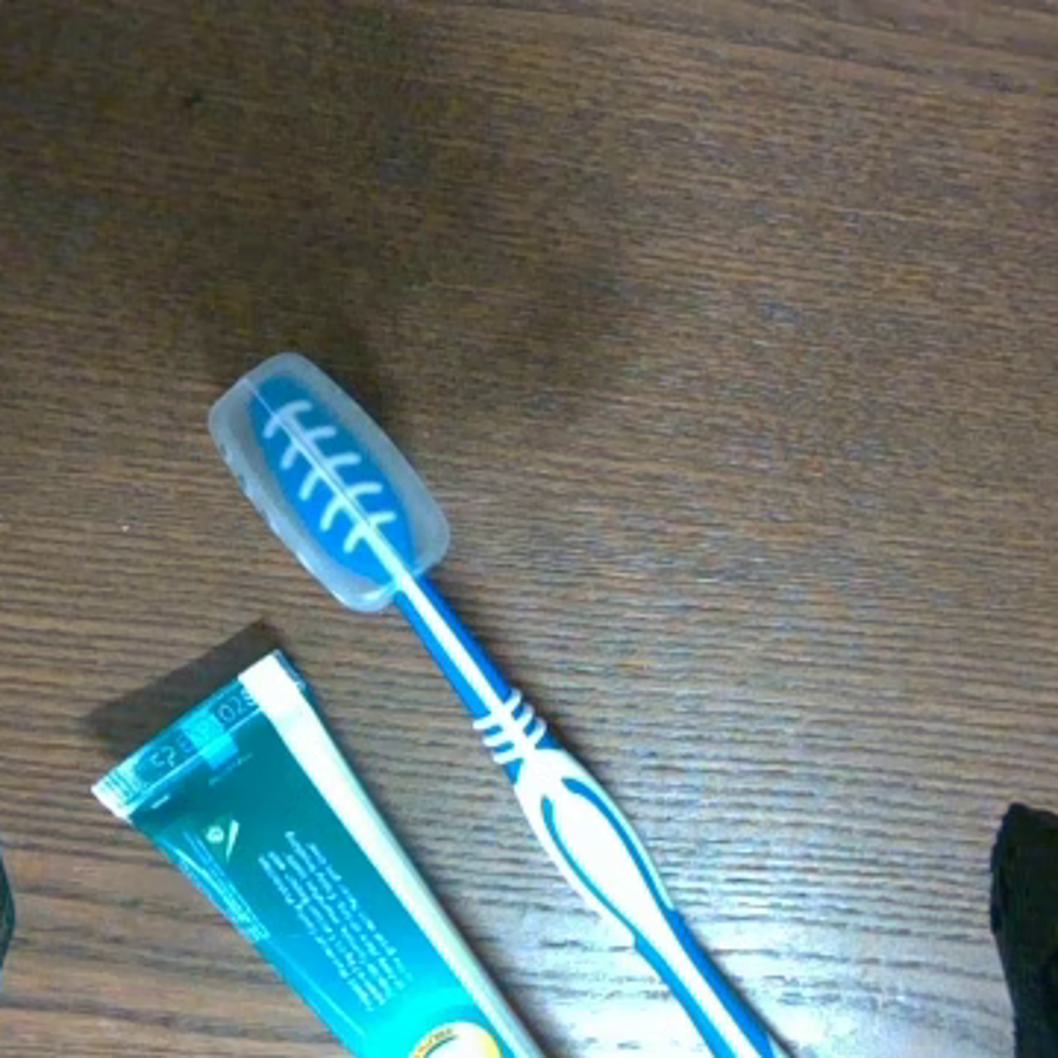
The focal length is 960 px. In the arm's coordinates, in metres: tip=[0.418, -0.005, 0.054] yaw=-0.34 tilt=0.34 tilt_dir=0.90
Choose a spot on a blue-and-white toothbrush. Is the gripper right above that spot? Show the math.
Blue-and-white toothbrush: at (333, 486)
Spot straight below the gripper: (422, 699)
Offset right in the image: about -0.014 m
Offset up in the image: about 0.035 m
Image right, in the arm's axes = (cos(yaw), sin(yaw)) = (cos(-0.34), sin(-0.34)) = (0.943, -0.333)
Image up, in the arm's axes = (-sin(yaw), cos(yaw)) = (0.333, 0.943)
Move = offset right * image right + offset up * image up = -0.014 * (0.943, -0.333) + 0.035 * (0.333, 0.943) = (-0.002, 0.038) m
Target = tip + move = (0.418, -0.005) + (-0.002, 0.038) = (0.416, 0.033) m
Length of the move = sqrt((-0.002)^2 + 0.038^2) = 0.038 m
Lined up (within 0.02 m)? 0.038 >= 0.02, so no
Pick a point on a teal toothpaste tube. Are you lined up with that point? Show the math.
Teal toothpaste tube: at (242, 794)
Spot straight below the gripper: (422, 699)
Offset right in the image: about -0.029 m
Offset up in the image: about -0.012 m
Image right, in the arm's axes = (cos(yaw), sin(yaw)) = (cos(-0.34), sin(-0.34)) = (0.943, -0.333)
Image up, in the arm's axes = (-sin(yaw), cos(yaw)) = (0.333, 0.943)
Move = offset right * image right + offset up * image up = -0.029 * (0.943, -0.333) + (-0.012) * (0.333, 0.943) = (-0.031, -0.002) m
Target = tip + move = (0.418, -0.005) + (-0.031, -0.002) = (0.387, -0.007) m
Length of the move = sqrt((-0.031)^2 + (-0.002)^2) = 0.031 m
Lined up (within 0.02 m)? 0.031 >= 0.02, so no
